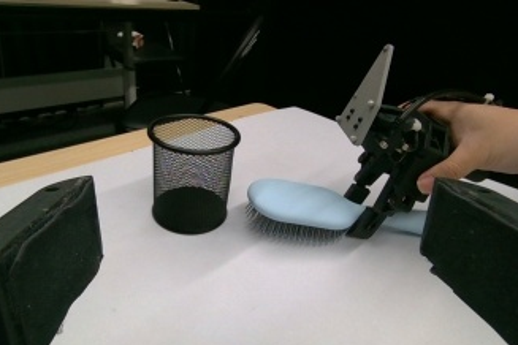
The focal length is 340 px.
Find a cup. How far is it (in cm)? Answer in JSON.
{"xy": [195, 138], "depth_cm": 37.8}
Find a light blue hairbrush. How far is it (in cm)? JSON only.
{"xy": [301, 212], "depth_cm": 35.0}
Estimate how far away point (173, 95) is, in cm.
137.3
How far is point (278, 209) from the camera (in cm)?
35.3
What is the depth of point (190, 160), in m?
0.31
